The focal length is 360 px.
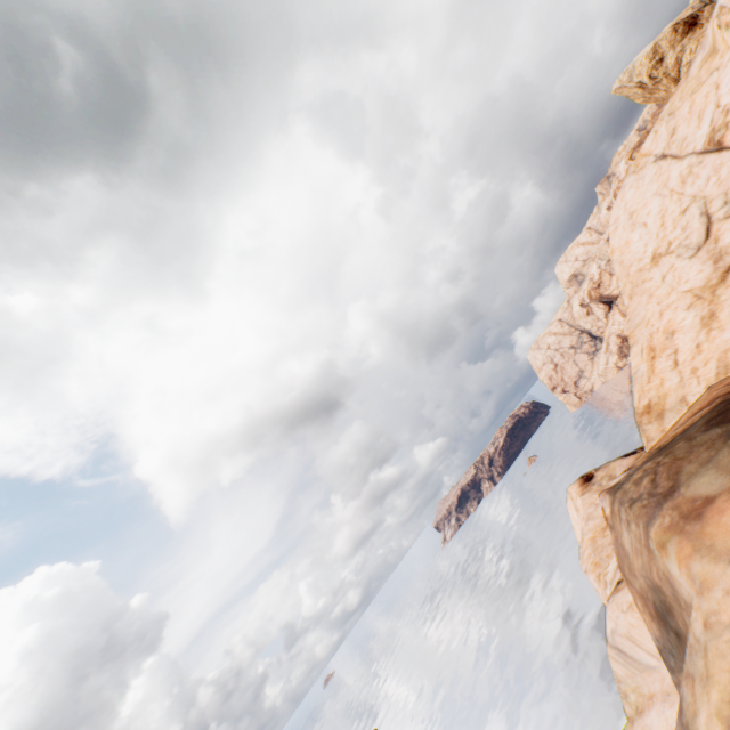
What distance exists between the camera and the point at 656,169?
13.8 metres

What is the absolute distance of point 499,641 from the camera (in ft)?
229

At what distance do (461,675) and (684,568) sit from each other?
305ft

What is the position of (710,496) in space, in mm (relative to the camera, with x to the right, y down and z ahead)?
(5277, 2015, 5582)

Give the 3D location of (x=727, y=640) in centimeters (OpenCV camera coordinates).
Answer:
(427, 325, 430)

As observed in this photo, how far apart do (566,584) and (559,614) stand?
590cm

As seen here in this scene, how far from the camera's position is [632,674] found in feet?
35.0

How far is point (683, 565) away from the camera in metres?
5.37

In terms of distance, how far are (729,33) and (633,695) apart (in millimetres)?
19563

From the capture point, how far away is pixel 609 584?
586 inches

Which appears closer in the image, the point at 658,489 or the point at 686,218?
the point at 658,489

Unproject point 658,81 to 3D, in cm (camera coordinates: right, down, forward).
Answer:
(5286, -5101, 6569)

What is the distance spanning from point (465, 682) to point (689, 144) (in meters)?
90.6

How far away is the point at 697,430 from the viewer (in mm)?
6762

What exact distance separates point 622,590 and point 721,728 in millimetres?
9535

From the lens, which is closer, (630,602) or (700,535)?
(700,535)

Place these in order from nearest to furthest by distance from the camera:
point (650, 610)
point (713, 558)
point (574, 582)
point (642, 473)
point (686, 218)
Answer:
point (713, 558), point (650, 610), point (642, 473), point (686, 218), point (574, 582)

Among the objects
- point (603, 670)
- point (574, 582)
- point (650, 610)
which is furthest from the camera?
point (574, 582)

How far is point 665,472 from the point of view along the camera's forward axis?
6852 millimetres

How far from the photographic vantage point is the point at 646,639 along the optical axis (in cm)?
1042

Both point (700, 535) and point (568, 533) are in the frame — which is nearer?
point (700, 535)

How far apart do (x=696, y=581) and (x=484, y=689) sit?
79.8m

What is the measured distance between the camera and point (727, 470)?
5562mm
